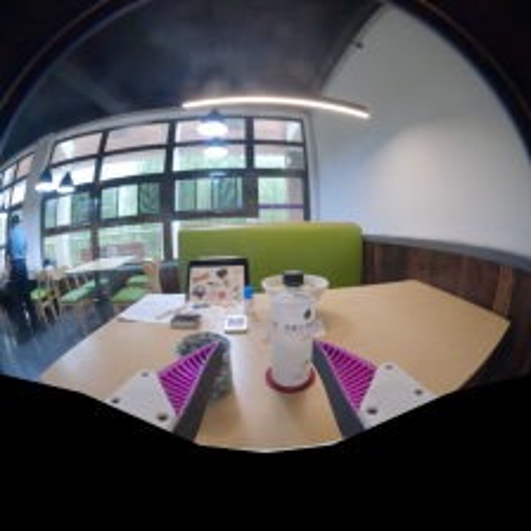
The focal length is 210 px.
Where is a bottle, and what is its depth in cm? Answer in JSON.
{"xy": [292, 309], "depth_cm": 26.1}
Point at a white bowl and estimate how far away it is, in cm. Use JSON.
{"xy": [318, 288], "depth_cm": 58.6}
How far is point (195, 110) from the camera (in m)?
2.41
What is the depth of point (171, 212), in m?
2.89
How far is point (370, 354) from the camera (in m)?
0.37
